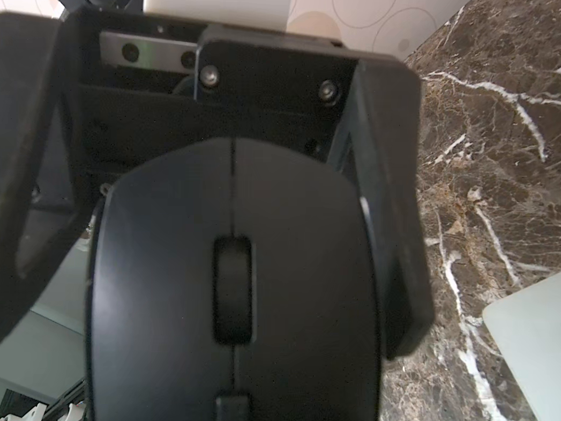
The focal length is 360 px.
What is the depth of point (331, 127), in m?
0.127
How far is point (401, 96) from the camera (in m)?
0.107
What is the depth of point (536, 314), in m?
0.246
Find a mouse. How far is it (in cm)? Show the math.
Location: (234, 329)
Edges: (87, 343), (380, 343)
Span in the image = 380 − 87 = 293 px
Real span ≈ 5.7 cm
Depth = focal length × real span / span in the image = 360 × 5.7 / 293 = 7.0 cm
